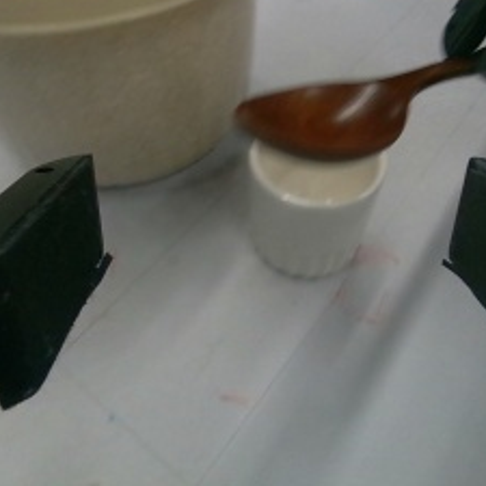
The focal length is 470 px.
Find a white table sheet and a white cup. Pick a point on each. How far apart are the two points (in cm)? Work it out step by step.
White table sheet: pixel (245, 376), depth ≈ 22.9 cm
White cup: pixel (305, 212), depth ≈ 20.8 cm
Offset in the image plane ≈ 8.4 cm
Depth offset = 22.9 − 20.8 = 2.1 cm
Distance = √(offset in the image plane² + depth offset²) = √(8.4² + 2.1²) = 8.7 cm
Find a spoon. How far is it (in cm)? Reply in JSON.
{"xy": [335, 122], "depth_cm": 18.6}
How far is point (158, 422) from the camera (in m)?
0.218
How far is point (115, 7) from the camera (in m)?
0.173
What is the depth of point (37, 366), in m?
0.079
